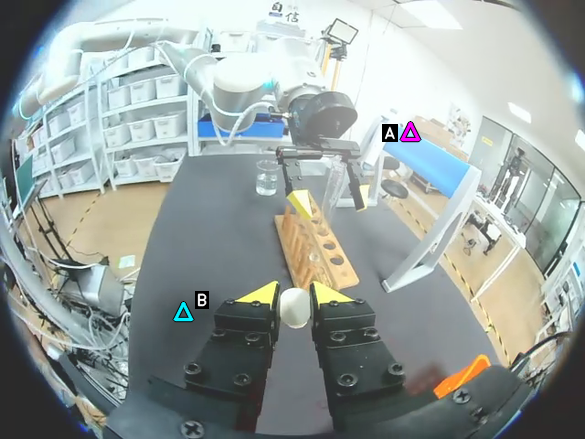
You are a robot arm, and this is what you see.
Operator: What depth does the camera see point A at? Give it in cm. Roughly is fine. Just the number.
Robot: 33
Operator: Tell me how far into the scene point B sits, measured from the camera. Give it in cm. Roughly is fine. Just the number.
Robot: 24
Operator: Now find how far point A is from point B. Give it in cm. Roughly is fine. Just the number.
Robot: 54
